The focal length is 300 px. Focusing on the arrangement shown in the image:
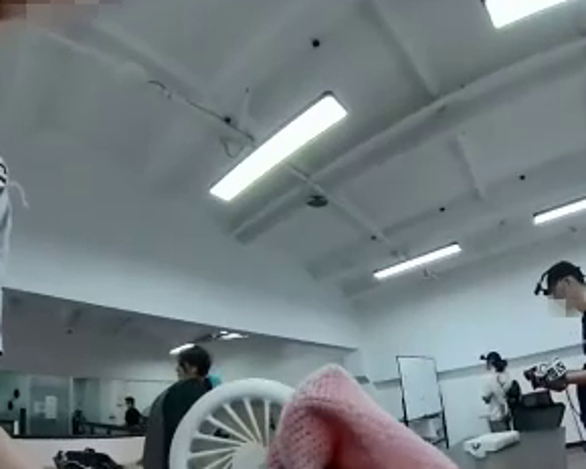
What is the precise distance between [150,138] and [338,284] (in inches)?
149.16

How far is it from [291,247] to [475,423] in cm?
389.1

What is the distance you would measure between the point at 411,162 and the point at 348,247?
179.3cm

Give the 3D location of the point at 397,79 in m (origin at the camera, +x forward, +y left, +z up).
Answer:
(2.624, -0.882, 1.398)

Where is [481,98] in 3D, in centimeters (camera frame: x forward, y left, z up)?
(254.2, -166.7, 133.1)

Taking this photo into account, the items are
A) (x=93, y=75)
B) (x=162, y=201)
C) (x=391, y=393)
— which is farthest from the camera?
(x=391, y=393)

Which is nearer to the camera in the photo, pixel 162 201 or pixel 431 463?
pixel 431 463

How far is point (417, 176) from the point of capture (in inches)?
138.01

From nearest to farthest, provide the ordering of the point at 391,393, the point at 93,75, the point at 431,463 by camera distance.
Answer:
1. the point at 431,463
2. the point at 93,75
3. the point at 391,393

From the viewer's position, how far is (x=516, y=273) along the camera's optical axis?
3.964 m

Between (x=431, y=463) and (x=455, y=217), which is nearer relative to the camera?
(x=431, y=463)

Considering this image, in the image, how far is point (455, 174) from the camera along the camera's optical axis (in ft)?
11.326

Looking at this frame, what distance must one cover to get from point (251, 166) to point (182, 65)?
43.21 inches

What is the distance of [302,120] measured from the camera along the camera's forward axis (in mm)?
2004

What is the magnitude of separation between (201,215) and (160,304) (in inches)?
50.54

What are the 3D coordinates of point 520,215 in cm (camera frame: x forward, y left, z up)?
(373.5, -312.9, 42.8)

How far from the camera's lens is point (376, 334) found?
203.13 inches

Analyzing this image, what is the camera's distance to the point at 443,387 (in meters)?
4.017

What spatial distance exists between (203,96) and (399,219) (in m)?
2.847

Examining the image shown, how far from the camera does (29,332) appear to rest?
333.0 cm

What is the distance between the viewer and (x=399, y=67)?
2.533 metres

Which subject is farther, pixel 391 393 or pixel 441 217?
pixel 391 393

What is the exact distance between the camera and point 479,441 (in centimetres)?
135.4
